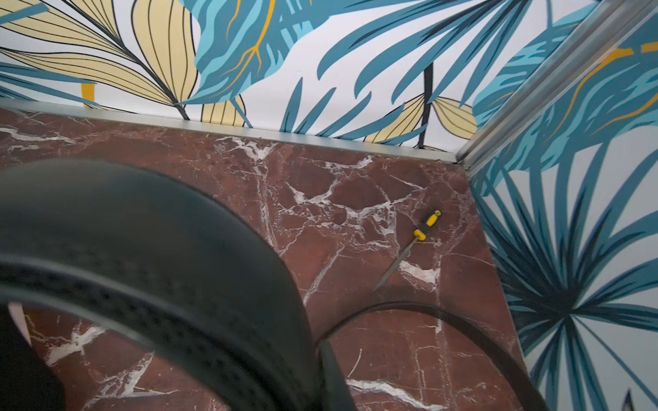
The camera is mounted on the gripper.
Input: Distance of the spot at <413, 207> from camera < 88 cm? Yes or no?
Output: yes
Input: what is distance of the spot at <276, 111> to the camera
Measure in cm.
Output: 48.6
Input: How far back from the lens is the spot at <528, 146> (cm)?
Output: 50.3
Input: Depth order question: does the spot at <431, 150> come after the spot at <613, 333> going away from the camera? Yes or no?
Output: yes
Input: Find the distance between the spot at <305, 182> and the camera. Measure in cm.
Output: 46.6
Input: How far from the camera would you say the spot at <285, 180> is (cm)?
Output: 45.7
